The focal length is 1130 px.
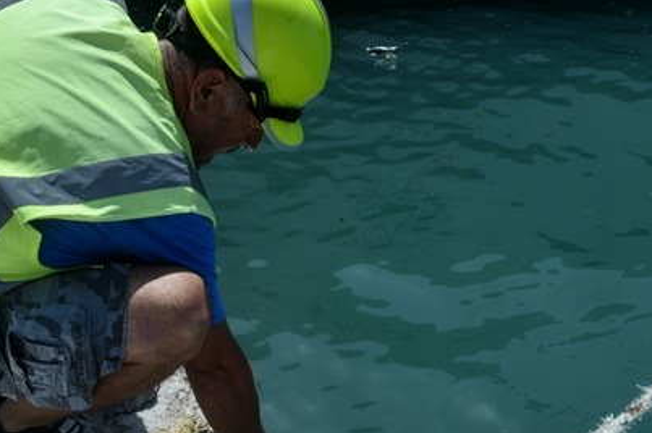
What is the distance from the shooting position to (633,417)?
3.65m

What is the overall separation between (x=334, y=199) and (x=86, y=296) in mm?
3410

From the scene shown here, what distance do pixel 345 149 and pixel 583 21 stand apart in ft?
10.0

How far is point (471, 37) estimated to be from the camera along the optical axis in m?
7.99

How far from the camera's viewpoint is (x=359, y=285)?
4.63 m

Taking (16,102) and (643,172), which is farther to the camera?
(643,172)

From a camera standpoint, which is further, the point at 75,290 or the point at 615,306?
the point at 615,306

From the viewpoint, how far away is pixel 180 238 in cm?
209

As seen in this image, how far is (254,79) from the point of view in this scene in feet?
7.52

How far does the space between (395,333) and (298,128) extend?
2019 mm

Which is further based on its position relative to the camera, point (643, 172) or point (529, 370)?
point (643, 172)

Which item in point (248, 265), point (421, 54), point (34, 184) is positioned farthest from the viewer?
point (421, 54)

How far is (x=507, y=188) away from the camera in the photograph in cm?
547

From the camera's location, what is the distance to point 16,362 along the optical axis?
83.0 inches

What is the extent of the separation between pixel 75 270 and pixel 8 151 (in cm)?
25

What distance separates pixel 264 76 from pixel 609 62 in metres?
5.42

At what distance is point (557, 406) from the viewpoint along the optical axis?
12.5ft

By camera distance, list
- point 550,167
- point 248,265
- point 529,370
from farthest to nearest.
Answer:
1. point 550,167
2. point 248,265
3. point 529,370

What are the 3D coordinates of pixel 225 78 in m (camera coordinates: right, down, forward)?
(-0.20, -0.28, 2.28)

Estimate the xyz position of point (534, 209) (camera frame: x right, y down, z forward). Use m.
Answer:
(0.94, -0.03, 5.26)

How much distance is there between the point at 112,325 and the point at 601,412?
2.18m

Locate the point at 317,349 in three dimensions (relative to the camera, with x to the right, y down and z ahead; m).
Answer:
(-0.03, 0.49, 4.16)

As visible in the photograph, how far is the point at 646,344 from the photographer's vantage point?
417cm
